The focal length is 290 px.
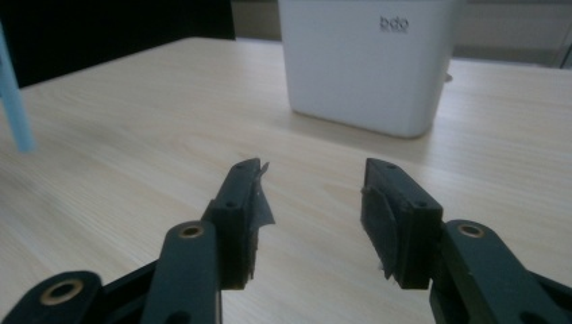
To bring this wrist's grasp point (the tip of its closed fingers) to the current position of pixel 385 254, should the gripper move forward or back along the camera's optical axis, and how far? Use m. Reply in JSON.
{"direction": "back", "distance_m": 0.028}

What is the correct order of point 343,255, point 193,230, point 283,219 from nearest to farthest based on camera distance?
point 193,230 → point 343,255 → point 283,219

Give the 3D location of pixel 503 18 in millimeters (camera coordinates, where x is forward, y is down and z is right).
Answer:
(1162, -574, 871)

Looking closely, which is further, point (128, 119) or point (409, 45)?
point (128, 119)

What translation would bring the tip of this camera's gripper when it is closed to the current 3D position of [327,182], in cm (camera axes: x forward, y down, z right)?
(10.6, 0.9, 2.2)

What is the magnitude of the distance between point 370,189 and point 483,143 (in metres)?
0.20

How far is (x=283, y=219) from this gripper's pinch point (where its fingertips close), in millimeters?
86

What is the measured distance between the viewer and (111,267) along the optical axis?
0.17 meters

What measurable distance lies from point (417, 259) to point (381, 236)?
14mm

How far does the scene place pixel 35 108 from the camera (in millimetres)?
389

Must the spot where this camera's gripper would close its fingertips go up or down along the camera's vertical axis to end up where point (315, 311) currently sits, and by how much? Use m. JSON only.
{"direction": "down", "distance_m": 0.065}

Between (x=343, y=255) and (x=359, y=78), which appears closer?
(x=343, y=255)

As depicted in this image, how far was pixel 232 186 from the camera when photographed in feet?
0.28

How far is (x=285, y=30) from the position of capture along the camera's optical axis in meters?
0.27

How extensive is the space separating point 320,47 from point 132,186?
0.636 ft

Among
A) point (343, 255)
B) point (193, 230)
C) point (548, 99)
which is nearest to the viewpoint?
point (193, 230)

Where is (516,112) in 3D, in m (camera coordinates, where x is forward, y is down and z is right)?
(0.282, -0.048, 0.223)

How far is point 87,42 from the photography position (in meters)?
1.18

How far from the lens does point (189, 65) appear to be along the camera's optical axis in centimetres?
49.7

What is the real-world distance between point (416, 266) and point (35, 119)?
450mm

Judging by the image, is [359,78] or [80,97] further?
[80,97]

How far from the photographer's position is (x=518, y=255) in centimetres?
15.6

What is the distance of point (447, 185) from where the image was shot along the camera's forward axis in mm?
205

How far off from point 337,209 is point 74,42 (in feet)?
4.53

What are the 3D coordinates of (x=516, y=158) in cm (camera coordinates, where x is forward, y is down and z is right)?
(22.4, -0.3, 17.7)

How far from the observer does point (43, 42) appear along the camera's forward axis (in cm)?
106.7
